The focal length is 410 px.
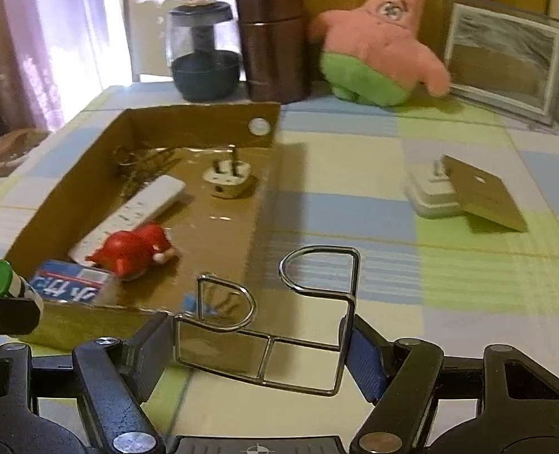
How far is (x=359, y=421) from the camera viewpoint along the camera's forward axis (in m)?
0.258

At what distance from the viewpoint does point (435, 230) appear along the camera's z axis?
402mm

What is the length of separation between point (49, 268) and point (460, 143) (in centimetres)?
52.1

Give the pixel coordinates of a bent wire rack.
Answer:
(270, 337)

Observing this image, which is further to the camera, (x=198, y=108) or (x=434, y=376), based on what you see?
(x=198, y=108)

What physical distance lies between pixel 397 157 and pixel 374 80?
14.6cm

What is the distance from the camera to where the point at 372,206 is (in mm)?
439

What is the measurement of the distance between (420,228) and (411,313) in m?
0.110

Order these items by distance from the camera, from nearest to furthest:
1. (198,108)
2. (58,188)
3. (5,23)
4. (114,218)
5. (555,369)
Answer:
(555,369) < (58,188) < (114,218) < (198,108) < (5,23)

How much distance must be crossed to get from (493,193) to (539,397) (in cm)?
39.1

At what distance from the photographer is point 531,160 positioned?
493 mm

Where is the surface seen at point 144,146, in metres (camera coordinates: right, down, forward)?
(-0.188, -0.113, 0.557)

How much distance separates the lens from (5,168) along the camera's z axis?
164.0 centimetres

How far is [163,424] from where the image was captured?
26.2 cm

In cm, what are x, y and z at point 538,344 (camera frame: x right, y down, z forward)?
(21.2, 9.5, 28.5)

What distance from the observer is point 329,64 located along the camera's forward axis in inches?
24.28

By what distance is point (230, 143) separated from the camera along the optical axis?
0.546m

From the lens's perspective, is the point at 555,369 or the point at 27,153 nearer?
the point at 555,369
